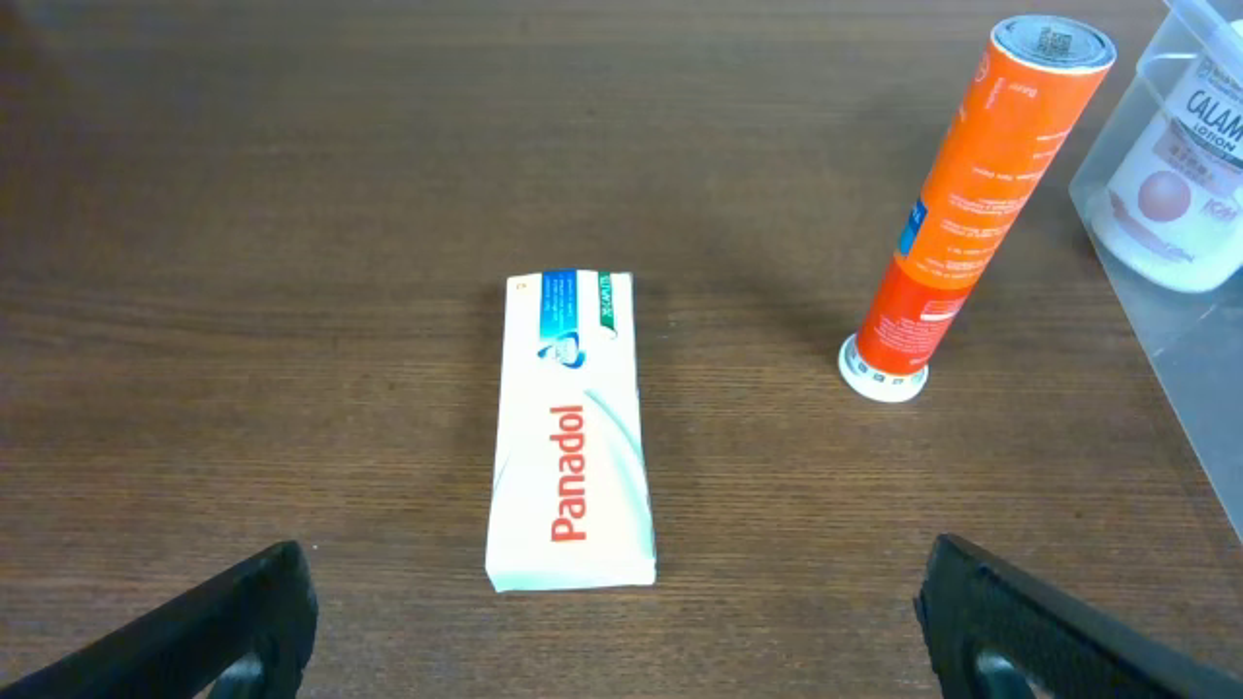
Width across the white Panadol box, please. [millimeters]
48
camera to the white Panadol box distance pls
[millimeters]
191
